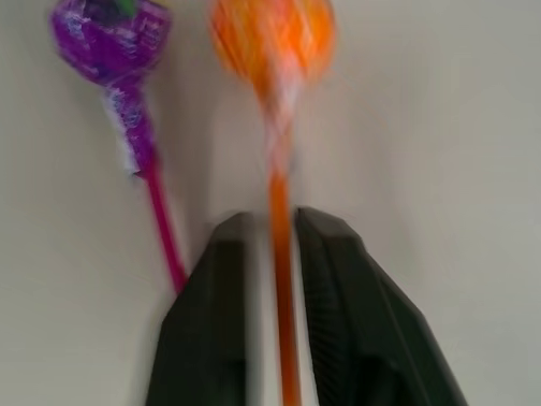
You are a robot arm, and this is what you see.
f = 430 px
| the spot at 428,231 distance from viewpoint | 10.7 centimeters |
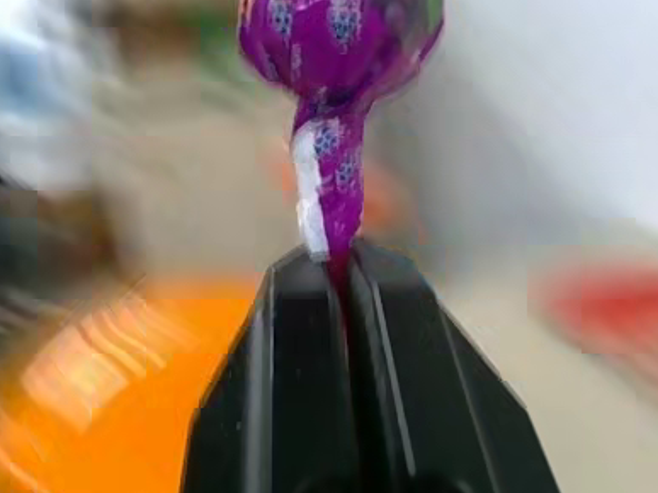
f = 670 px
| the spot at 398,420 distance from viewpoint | 6.5 centimeters |
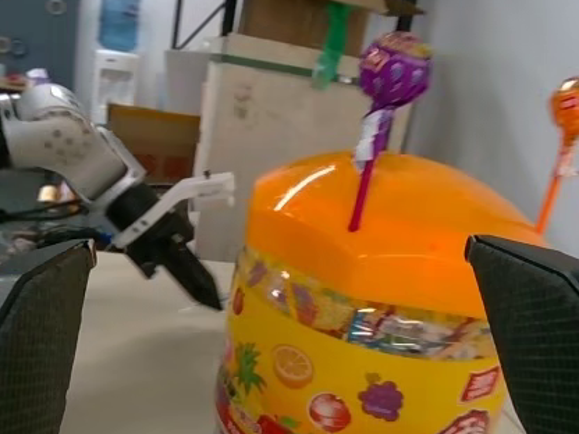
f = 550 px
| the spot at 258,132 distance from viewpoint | 103.3 centimeters |
